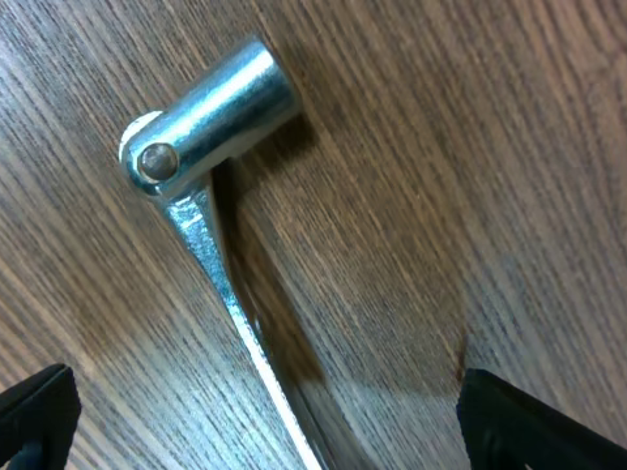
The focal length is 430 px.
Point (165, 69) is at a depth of 8.1 cm.
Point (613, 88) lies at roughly 8.8 cm from the camera.
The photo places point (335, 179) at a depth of 9.0 cm.
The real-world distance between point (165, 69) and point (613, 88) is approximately 8.8 cm.
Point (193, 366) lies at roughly 10.1 cm from the camera.
